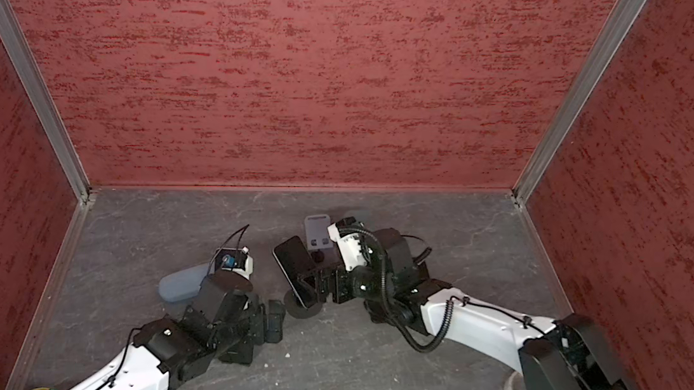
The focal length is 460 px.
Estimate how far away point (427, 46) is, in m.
0.94
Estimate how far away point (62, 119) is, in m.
1.10
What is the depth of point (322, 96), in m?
1.04
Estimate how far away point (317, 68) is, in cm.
97.8
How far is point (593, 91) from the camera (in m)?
1.00
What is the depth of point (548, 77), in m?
1.01
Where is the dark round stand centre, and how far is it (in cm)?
(293, 304), 97.8 cm
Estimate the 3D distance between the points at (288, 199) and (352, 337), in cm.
42.0
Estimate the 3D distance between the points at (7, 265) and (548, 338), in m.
0.96
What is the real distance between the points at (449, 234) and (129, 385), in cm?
88.2
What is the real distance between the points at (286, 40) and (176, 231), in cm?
52.1
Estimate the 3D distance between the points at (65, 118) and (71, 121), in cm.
1.5
